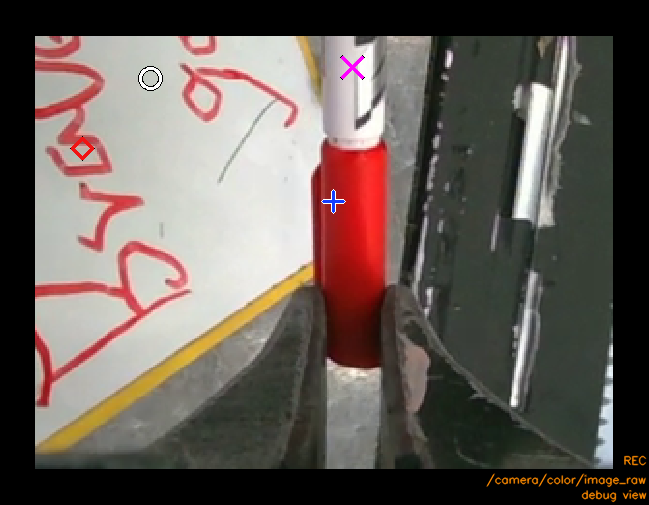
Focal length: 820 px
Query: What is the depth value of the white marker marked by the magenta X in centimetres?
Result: 12.2
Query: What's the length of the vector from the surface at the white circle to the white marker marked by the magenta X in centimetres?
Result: 17.5
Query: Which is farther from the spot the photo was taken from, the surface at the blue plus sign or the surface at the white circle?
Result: surface at the white circle
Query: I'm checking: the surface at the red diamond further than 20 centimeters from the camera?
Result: yes
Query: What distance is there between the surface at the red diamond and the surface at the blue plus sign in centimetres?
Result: 15.0
